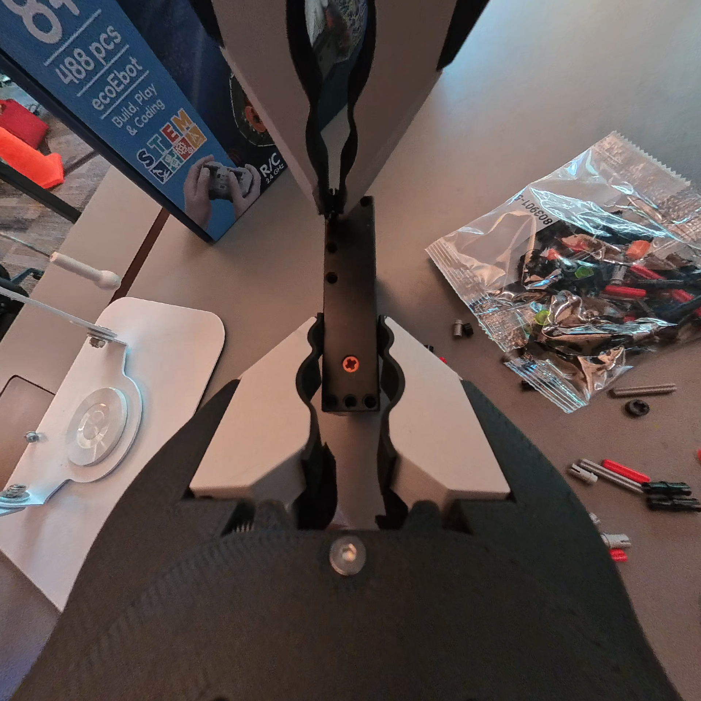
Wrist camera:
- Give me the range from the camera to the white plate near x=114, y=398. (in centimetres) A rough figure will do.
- 24 centimetres.
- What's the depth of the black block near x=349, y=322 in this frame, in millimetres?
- 130 millimetres.
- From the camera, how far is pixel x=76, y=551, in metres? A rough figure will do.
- 0.21 metres.
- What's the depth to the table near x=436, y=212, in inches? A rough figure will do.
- 8 inches.
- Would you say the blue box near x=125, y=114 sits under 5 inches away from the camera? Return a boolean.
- False
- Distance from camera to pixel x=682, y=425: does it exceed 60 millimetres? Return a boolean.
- True
